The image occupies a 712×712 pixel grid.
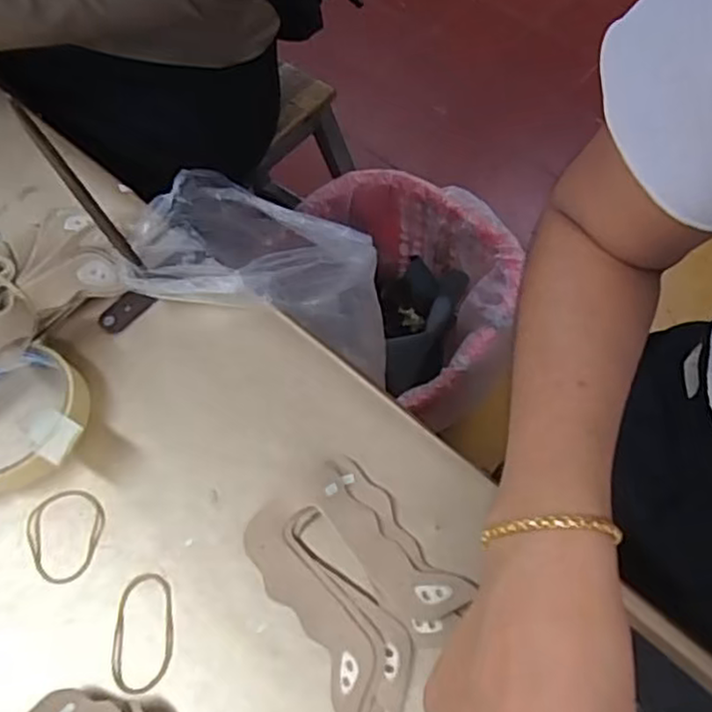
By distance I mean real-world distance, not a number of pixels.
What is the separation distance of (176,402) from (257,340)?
2.45 inches

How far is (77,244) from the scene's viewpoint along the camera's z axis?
469mm

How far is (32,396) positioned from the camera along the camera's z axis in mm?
479

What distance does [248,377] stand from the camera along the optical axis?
18.46 inches

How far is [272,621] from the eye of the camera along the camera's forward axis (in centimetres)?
40.1

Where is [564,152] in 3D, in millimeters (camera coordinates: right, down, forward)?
(472, -460, 1444)

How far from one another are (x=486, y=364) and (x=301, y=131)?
38.5 cm

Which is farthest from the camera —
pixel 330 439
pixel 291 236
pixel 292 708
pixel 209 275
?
pixel 291 236

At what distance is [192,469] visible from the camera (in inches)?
17.50

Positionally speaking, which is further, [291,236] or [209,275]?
[291,236]

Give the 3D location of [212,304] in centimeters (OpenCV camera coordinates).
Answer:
(-9.5, -3.9, 48.8)

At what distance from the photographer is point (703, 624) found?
15.89 inches

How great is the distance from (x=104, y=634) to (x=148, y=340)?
0.171m

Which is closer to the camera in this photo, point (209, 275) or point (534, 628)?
point (534, 628)

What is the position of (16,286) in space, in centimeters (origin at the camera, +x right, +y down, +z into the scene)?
(-20.4, -4.7, 45.4)

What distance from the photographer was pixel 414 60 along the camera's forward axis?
62.72 inches

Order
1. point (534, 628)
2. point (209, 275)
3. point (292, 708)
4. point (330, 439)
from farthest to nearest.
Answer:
point (209, 275), point (330, 439), point (292, 708), point (534, 628)

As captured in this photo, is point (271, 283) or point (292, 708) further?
point (271, 283)

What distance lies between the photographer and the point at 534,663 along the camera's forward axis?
0.253 m

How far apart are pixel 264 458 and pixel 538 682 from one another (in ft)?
0.758

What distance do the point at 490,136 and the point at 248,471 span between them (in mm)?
1265

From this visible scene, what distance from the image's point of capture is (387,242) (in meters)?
1.080

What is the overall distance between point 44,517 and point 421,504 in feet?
0.709
